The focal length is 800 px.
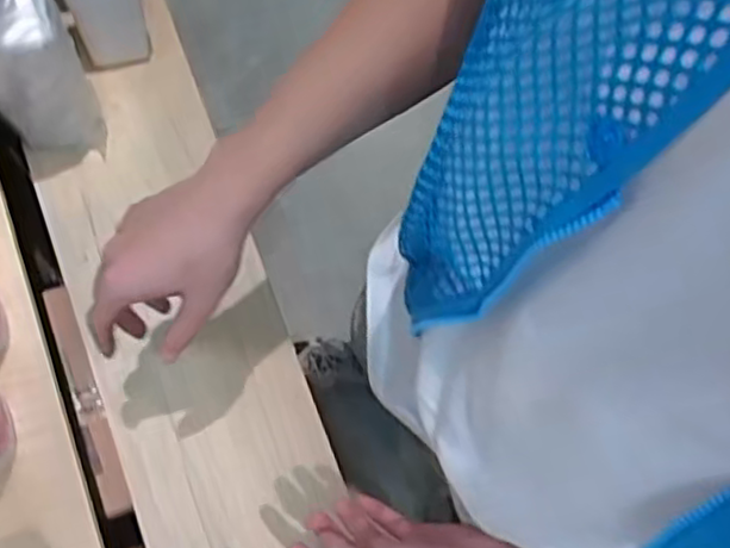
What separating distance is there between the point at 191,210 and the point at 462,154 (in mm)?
232

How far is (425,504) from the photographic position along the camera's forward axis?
140.4 cm

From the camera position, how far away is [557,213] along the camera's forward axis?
0.310 metres

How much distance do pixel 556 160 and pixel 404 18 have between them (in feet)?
0.667

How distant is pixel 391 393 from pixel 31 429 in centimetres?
29.8

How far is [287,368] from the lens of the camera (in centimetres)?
80.5

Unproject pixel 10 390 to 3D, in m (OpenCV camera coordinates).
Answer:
(-0.299, 0.097, 0.638)

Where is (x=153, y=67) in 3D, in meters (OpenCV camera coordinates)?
(-0.242, -0.231, 0.880)

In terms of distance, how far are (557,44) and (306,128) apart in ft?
0.775

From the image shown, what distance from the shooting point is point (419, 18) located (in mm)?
472

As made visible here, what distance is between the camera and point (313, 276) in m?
1.587

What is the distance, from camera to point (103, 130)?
82.9cm

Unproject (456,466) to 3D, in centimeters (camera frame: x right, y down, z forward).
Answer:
(4.9, 10.9, 45.5)

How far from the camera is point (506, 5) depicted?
318mm

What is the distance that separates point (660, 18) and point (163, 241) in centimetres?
34.6

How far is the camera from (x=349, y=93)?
488 millimetres

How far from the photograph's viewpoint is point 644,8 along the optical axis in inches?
10.02
